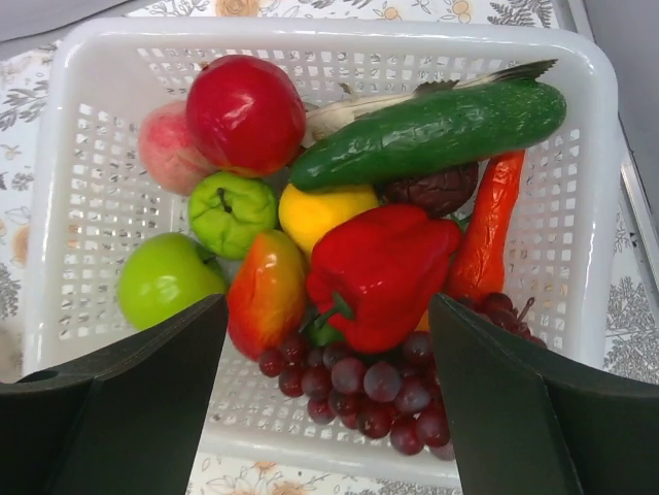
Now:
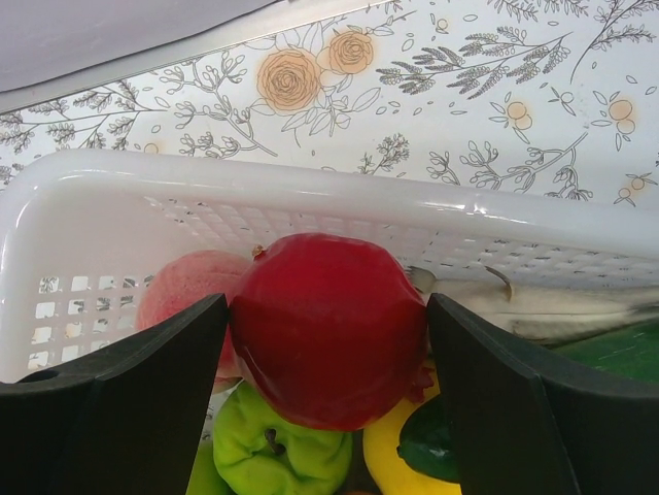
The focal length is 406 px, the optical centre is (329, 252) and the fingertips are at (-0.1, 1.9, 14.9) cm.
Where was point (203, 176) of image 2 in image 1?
[172, 29]
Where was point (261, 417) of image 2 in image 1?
[215, 185]
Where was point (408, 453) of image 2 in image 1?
[296, 176]
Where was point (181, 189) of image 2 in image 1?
[158, 38]
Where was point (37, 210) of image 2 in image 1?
[78, 59]
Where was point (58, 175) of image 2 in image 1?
[90, 35]
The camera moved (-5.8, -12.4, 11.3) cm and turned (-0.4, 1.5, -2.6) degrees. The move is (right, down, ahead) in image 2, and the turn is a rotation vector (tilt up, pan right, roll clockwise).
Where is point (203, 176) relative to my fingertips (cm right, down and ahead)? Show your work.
Match in image 1: (172, 29)
Lens distortion: small
Corrected for the turn = (172, 29) rotated by (0.4, -1.5, 2.6) degrees = (170, 16)
Disparity in y = 16 - 176 = -160 px
Pixels from centre = 16 - 252 = -236 px
Depth = (focal length * move down - pixels from centre * move ahead) / disparity = (406 * (-12.4) - (-236) * 11.3) / (-160) = (-5034.4 - (-2666.8)) / (-160) = -2367.6 / (-160) = 14.8 cm
Right of the camera = (x - centre x) * depth / focal length = (203 - 329) * 14.8 / 406 = -4.6 cm
Down from the camera = (y - centre y) * depth / focal length = (176 - 252) * 14.8 / 406 = -2.8 cm
From the fingertips = (right, down, depth) - fingertips = (-4.6, -2.8, 14.8) - (-0.1, 1.9, 14.9) = (-4.5, -4.7, -0.1) cm
Between the fingers? no
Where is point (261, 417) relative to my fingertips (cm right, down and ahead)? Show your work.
Match in image 1: (215, 185)
Lens distortion: small
Corrected for the turn = (215, 185) rotated by (0.4, -1.5, 2.6) degrees = (207, 176)
Disparity in y = 176 - 417 = -241 px
Pixels from centre = 176 - 252 = -76 px
Depth = (focal length * move down - pixels from centre * move ahead) / disparity = (406 * (-12.4) - (-76) * 11.3) / (-241) = (-5034.4 - (-858.8)) / (-241) = -4175.6 / (-241) = 17.3 cm
Right of the camera = (x - centre x) * depth / focal length = (261 - 329) * 17.3 / 406 = -2.9 cm
Down from the camera = (y - centre y) * depth / focal length = (417 - 252) * 17.3 / 406 = 7.0 cm
From the fingertips = (right, down, depth) - fingertips = (-2.9, 7.0, 17.3) - (-0.1, 1.9, 14.9) = (-2.8, 5.1, 2.4) cm
Between the fingers? no
